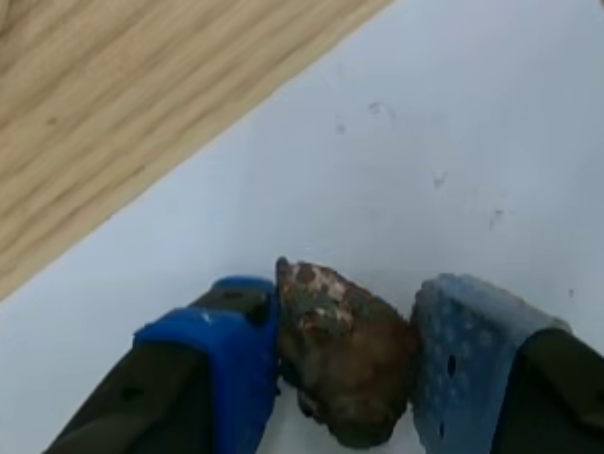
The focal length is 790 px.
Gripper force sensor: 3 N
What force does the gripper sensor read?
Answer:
3 N
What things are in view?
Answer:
A rough brown rock-like object, two gripper fingers, a white surface and a wood-grain surface.
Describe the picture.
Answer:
A gripper with blue fingertips holds a rough, dark brown, rock-like object over a white surface, with light wood grain in the corner.
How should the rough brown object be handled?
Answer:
Grip it gently but firmly.
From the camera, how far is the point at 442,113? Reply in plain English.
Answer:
The camera is separated from the point at 442,113 by 11.4 cm.
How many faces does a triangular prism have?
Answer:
Five faces
